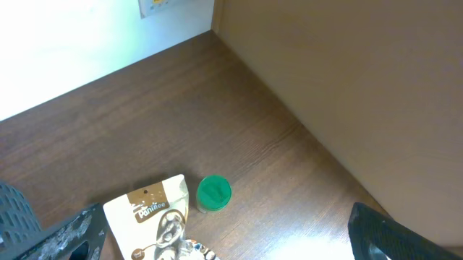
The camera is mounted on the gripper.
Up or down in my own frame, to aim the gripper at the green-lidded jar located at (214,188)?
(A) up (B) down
B

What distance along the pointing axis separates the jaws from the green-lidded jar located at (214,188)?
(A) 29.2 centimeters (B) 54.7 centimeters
A

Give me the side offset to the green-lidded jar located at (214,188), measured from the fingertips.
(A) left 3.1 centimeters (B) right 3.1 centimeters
A

